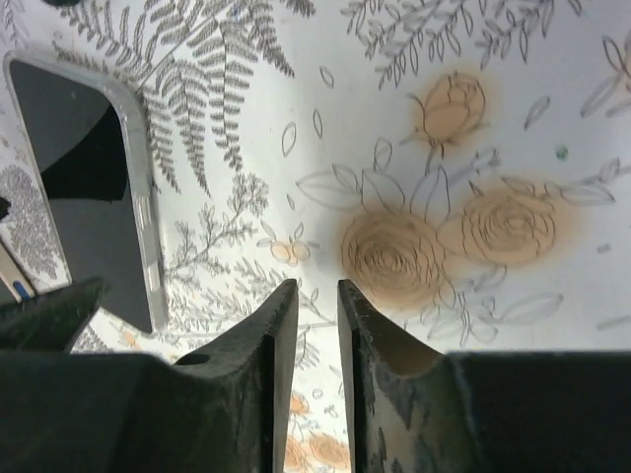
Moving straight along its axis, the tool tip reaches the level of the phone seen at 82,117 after 2.6 inches.
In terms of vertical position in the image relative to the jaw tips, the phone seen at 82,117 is further up.
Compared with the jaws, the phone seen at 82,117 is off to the left.
